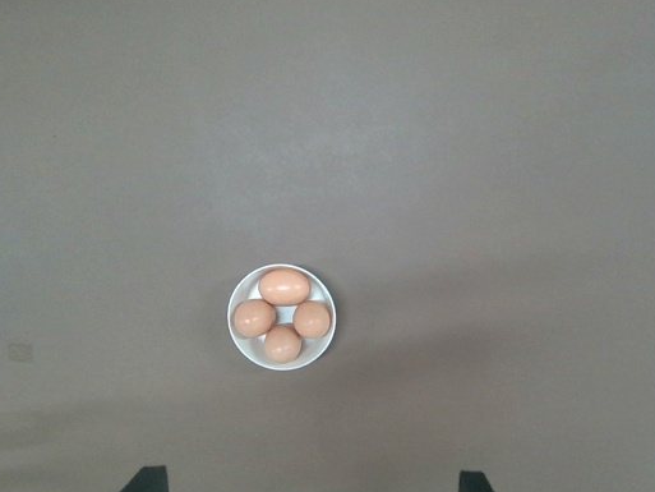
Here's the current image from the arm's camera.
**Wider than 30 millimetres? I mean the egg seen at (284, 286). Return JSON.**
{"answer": true}

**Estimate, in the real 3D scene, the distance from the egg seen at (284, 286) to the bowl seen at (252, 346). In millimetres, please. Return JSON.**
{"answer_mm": 79}

